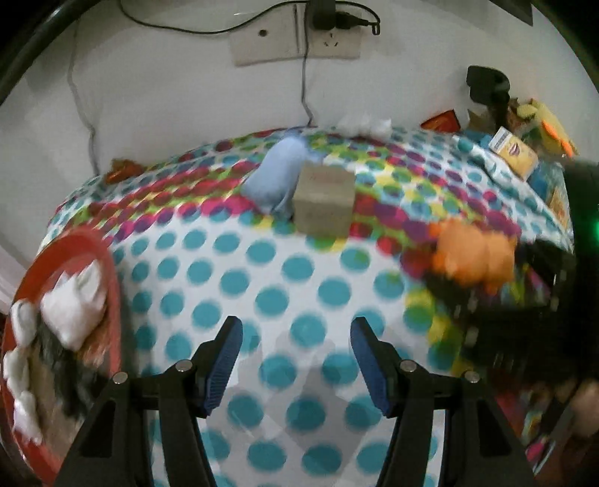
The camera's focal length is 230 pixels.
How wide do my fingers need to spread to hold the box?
1.7 in.
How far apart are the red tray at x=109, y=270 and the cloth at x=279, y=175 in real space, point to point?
6.4 in.
